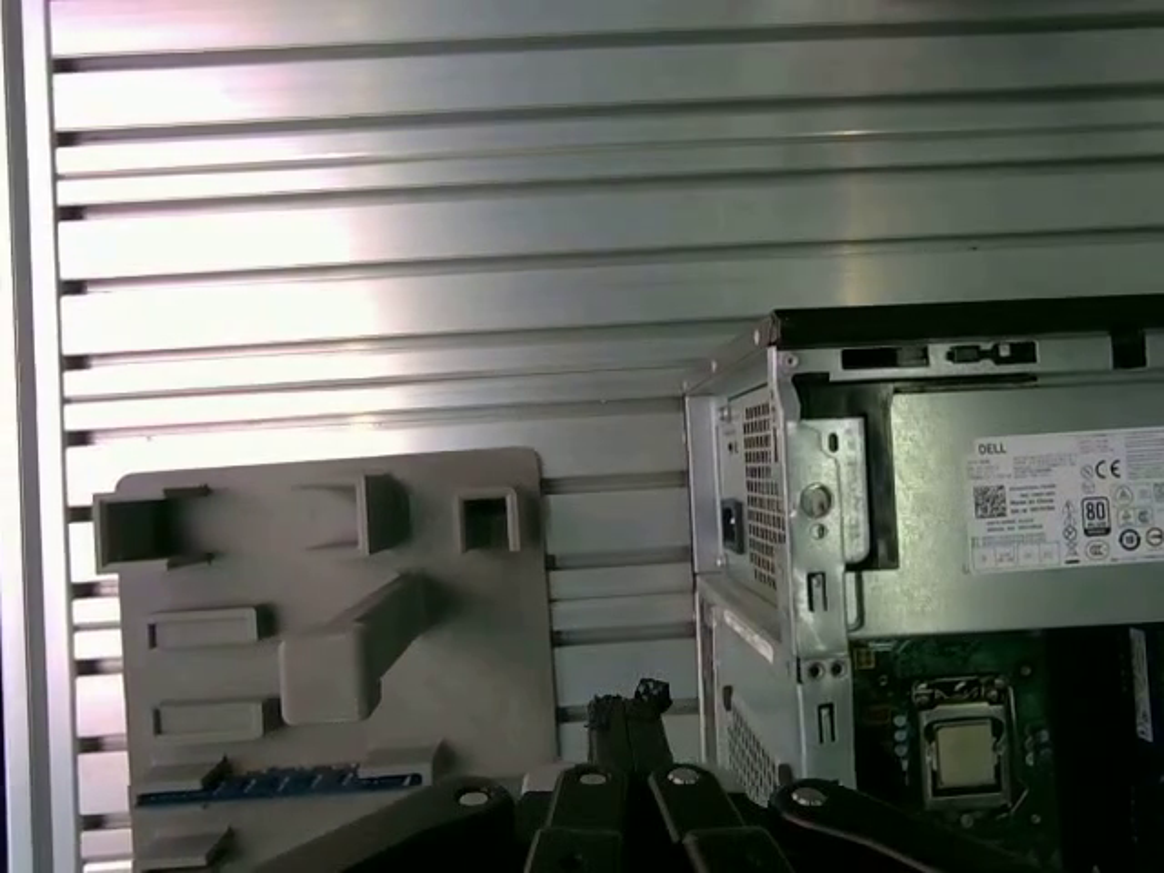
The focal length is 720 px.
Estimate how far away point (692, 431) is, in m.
0.371
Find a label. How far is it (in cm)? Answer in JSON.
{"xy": [1064, 501], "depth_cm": 22.5}
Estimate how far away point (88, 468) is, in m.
0.372
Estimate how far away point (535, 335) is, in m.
0.379
